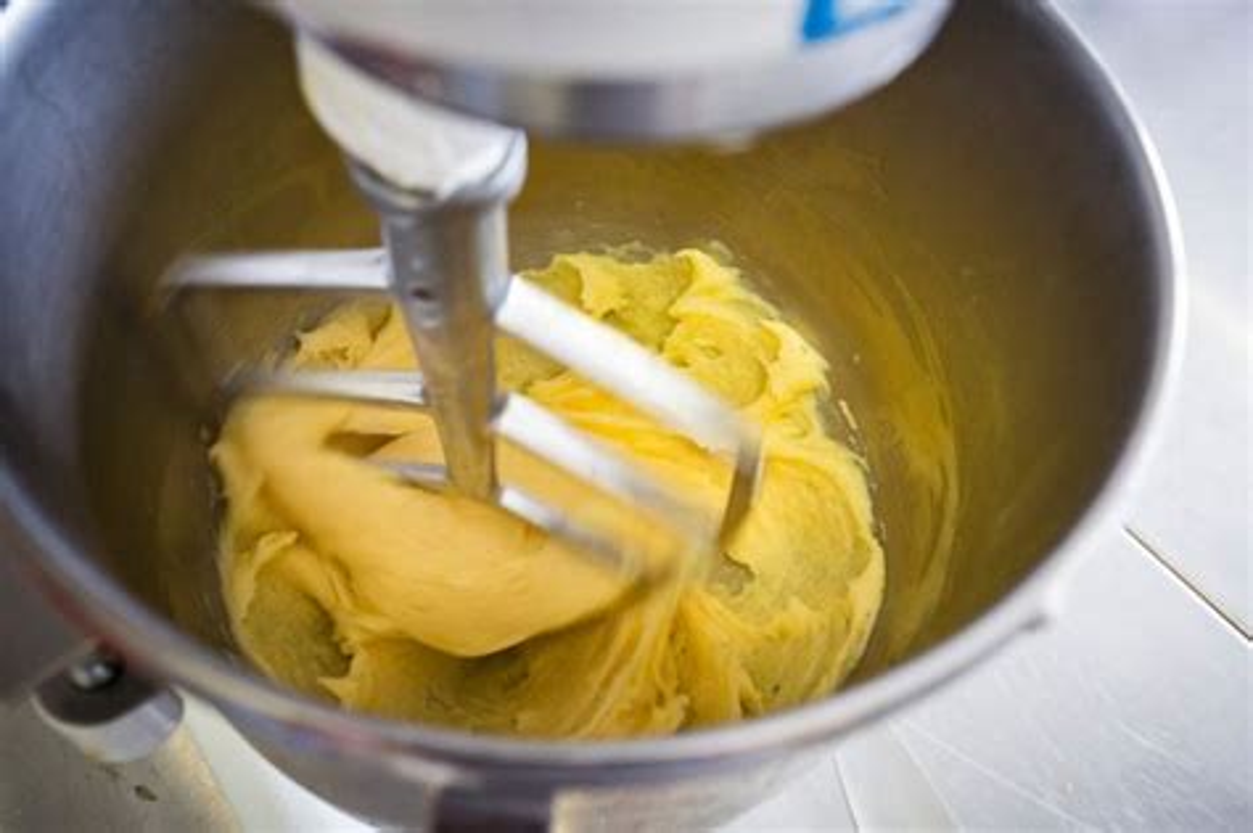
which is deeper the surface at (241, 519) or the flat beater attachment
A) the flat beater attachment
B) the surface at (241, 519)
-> B)
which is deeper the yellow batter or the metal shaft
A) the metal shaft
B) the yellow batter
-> B)
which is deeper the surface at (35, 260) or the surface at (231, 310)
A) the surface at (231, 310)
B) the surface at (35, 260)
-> A)
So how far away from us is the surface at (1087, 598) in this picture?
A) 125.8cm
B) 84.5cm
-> B)
